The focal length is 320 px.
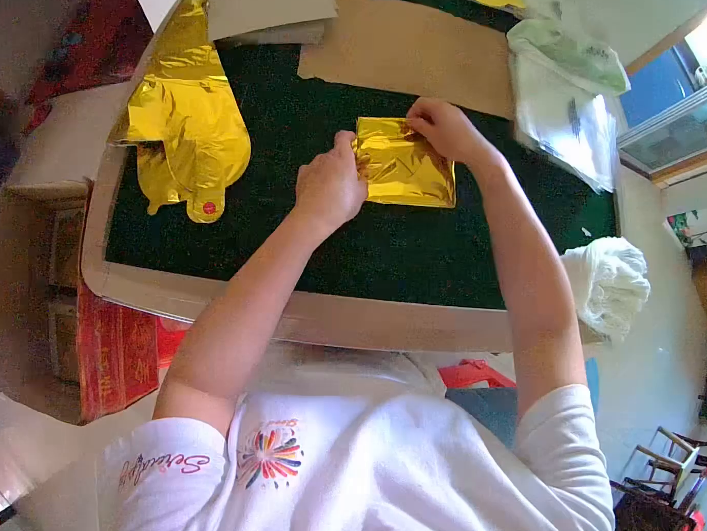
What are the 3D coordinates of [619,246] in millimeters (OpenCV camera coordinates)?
(479, -29, 415)

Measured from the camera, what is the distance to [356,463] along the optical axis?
0.21 m

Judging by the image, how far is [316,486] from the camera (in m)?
0.19

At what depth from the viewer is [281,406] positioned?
0.27 metres

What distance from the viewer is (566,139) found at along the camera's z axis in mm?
420

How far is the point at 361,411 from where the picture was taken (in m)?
0.26

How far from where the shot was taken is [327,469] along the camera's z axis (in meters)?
0.20

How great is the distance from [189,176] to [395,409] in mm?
349

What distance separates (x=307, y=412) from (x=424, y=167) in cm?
31.1

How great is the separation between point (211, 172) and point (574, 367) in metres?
0.46

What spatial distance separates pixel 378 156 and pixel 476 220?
15.2cm

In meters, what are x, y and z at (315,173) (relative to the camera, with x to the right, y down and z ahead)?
(-0.037, -0.091, 0.303)

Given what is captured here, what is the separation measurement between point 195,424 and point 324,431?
0.11 meters

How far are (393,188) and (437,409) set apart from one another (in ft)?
0.84

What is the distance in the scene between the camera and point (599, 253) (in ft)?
1.24

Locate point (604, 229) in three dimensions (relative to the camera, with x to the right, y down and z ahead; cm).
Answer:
(47.3, -6.3, 45.0)

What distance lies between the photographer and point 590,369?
773mm

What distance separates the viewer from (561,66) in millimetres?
421
